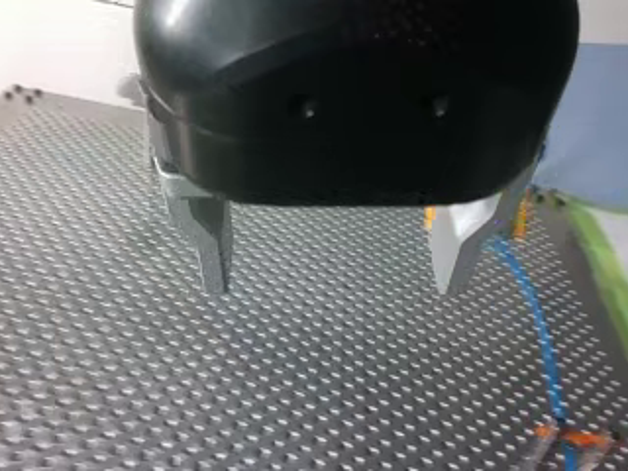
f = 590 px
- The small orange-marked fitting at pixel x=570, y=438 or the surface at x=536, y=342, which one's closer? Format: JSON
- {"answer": "small orange-marked fitting at pixel x=570, y=438"}
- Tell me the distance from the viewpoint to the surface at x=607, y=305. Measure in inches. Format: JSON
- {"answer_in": 26.6}
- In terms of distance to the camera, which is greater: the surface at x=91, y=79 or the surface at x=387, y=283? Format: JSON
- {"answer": "surface at x=91, y=79"}
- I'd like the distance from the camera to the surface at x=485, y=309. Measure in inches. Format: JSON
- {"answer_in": 24.6}
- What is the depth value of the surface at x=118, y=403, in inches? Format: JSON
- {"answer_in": 17.2}
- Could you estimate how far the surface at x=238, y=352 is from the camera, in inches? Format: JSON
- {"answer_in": 20.0}
